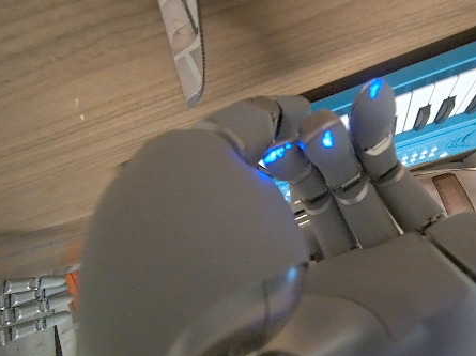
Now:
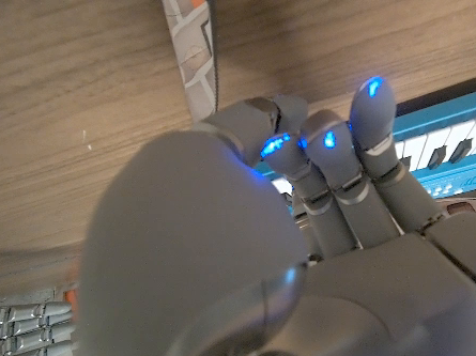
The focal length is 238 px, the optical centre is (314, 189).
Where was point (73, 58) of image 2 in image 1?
[64, 23]
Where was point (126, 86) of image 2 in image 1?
[116, 52]
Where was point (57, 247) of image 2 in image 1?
[52, 226]
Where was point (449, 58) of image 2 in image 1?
[423, 23]
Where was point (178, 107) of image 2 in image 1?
[166, 74]
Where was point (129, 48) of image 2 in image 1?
[118, 13]
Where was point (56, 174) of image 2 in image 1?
[50, 147]
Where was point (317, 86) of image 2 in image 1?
[299, 52]
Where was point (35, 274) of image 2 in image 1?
[31, 256]
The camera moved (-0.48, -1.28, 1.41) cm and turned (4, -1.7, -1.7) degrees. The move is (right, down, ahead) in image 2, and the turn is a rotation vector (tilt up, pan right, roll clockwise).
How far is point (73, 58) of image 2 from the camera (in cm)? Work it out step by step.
Same point in image 1: (64, 23)
Lens distortion: small, but non-square pixels can throw off triangulation
Depth ≈ 10.4 cm
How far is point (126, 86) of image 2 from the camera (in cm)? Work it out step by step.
Same point in image 1: (116, 52)
Lens distortion: small, but non-square pixels can throw off triangulation
Depth ≈ 12.2 cm
